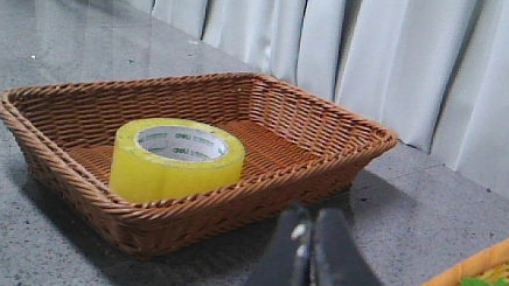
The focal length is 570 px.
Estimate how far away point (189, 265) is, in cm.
44.0
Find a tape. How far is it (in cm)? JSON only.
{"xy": [183, 146], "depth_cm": 53.1}
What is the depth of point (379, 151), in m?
0.570
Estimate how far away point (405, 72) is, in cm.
78.4
